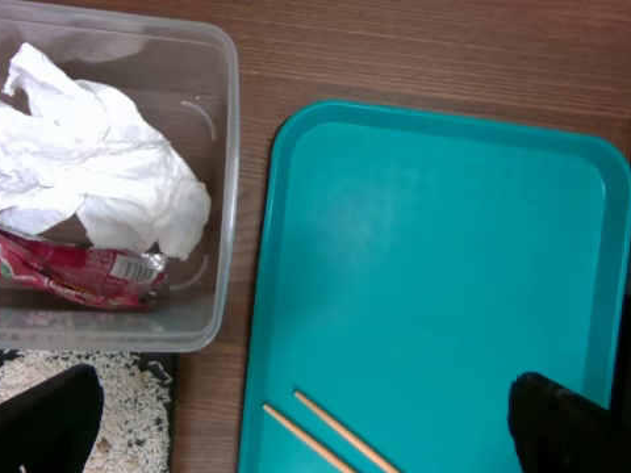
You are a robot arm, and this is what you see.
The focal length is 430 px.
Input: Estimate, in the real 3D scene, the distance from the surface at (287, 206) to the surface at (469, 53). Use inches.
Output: 7.8 inches
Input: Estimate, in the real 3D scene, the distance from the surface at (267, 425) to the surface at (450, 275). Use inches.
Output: 7.6 inches
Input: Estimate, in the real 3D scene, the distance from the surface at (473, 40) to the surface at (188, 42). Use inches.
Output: 9.5 inches
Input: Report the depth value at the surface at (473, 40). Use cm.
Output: 35.6 centimetres
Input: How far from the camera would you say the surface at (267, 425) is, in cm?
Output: 34.1 centimetres
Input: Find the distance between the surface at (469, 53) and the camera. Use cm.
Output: 35.6 centimetres
